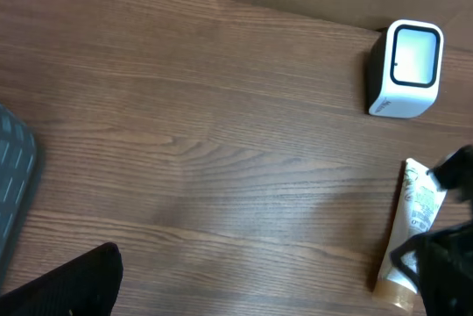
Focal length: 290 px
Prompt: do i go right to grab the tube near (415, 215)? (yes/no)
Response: yes

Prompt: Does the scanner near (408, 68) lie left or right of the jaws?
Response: right

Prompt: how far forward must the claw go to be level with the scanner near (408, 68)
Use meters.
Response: approximately 0.353 meters

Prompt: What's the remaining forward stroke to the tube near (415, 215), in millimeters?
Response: approximately 267 millimeters

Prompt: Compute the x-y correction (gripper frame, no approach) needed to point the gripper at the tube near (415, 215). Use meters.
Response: right by 0.218 meters; down by 0.185 meters

